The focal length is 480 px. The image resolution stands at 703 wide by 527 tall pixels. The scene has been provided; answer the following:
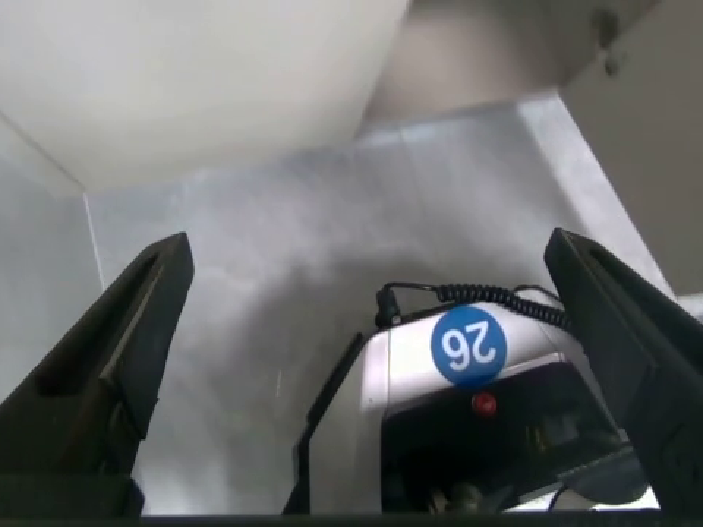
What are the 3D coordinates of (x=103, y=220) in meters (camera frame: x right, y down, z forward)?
(-0.393, -0.068, 0.743)

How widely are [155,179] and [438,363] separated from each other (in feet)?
1.674

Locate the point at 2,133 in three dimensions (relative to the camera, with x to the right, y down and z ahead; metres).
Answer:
(-0.395, -0.147, 0.527)

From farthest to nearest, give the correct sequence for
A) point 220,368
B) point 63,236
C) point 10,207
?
point 220,368, point 63,236, point 10,207

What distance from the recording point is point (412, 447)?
0.556 metres

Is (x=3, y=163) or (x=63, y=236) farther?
(x=63, y=236)

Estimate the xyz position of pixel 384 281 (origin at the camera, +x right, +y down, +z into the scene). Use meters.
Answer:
(0.055, 0.032, 0.826)

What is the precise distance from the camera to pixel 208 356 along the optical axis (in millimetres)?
748

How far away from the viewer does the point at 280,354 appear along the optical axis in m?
0.768

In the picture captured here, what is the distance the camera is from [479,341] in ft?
1.929

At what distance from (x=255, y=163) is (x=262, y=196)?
0.058 meters

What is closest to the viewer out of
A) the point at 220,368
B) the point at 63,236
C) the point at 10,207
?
the point at 10,207

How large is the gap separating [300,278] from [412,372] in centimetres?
29.3

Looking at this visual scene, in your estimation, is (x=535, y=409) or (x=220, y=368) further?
(x=220, y=368)

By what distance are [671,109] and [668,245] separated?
21.8 cm

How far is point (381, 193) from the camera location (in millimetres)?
853

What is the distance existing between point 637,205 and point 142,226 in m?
0.802

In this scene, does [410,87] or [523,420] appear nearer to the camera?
[523,420]

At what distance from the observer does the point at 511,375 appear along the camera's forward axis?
58.9cm

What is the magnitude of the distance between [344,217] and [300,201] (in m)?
0.080

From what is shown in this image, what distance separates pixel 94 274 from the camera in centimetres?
70.8

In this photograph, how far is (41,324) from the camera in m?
0.517

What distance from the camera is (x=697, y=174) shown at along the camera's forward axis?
0.684 m
